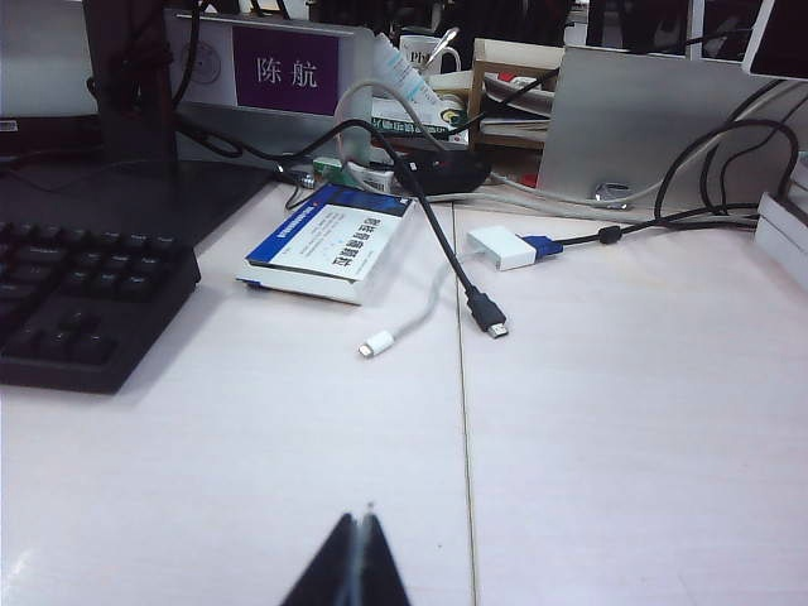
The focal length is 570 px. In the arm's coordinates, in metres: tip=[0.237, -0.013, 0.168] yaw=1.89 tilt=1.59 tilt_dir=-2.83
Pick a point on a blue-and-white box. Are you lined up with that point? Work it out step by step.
Blue-and-white box: pixel (330, 241)
Going straight down, the gripper lands: below the image
Gap right in the image ≈ -0.059 m
Gap up in the image ≈ 0.377 m
Image right, in the arm's axes = (cos(yaw), sin(yaw)) = (cos(1.89), sin(1.89)) = (-0.314, 0.949)
Image up, in the arm's axes = (-sin(yaw), cos(yaw)) = (-0.949, -0.314)
Move = gap right · image right + gap up · image up = -0.059 · (-0.314, 0.949) + 0.377 · (-0.949, -0.314) = (-0.339, -0.174) m
Goal = tip + move = (0.237, -0.013) + (-0.339, -0.174) = (-0.102, -0.187) m
Distance to move = √((-0.339)² + (-0.174)²) = 0.381 m
Lined up (within 0.02 m)? 0.381 ≥ 0.02, so no
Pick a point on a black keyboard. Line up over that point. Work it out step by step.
Black keyboard: pixel (76, 297)
Going straight down, the gripper lands: below the image
Gap right in the image ≈ -0.201 m
Gap up in the image ≈ 0.256 m
Image right, in the arm's axes = (cos(yaw), sin(yaw)) = (cos(1.89), sin(1.89)) = (-0.314, 0.949)
Image up, in the arm's axes = (-sin(yaw), cos(yaw)) = (-0.949, -0.314)
Move = gap right · image right + gap up · image up = -0.201 · (-0.314, 0.949) + 0.256 · (-0.949, -0.314) = (-0.180, -0.271) m
Goal = tip + move = (0.237, -0.013) + (-0.180, -0.271) = (0.057, -0.284) m
Distance to move = √((-0.180)² + (-0.271)²) = 0.325 m
Lined up before moving (within 0.02 m)? 0.325 ≥ 0.02, so no
